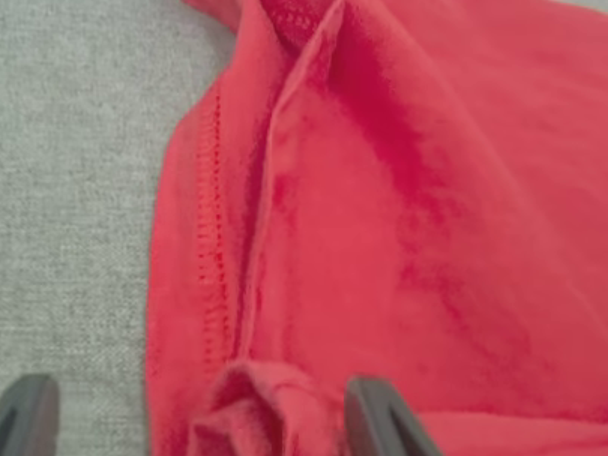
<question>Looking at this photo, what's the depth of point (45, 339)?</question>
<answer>13.1 cm.</answer>
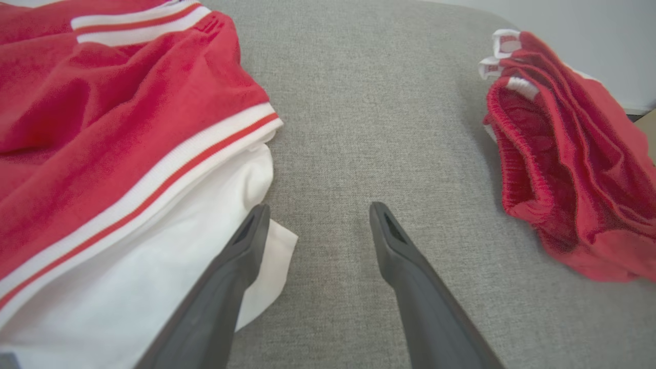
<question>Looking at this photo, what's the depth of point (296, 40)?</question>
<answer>21.0 cm.</answer>
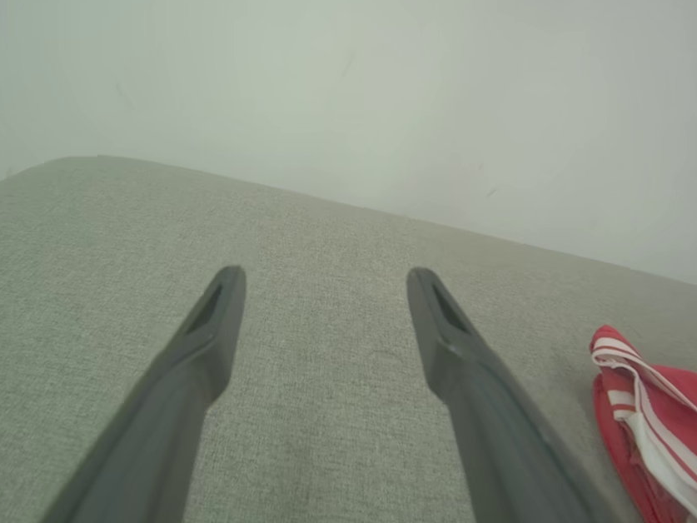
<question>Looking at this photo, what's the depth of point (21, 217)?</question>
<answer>29.7 cm.</answer>
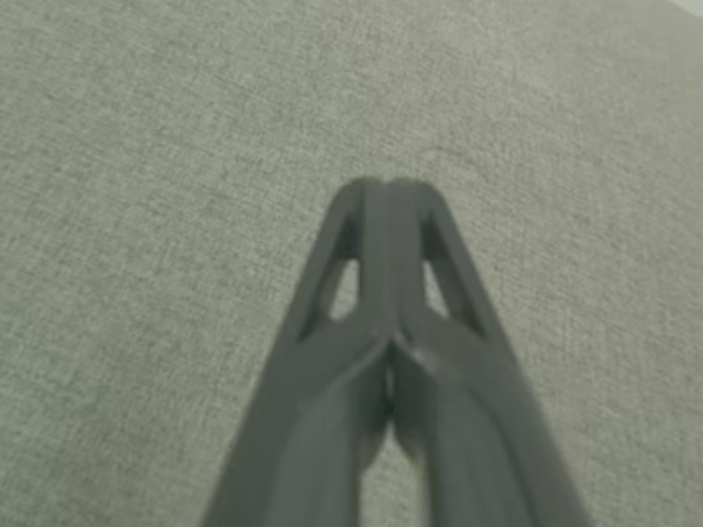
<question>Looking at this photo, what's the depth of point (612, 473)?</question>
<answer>21.3 cm.</answer>
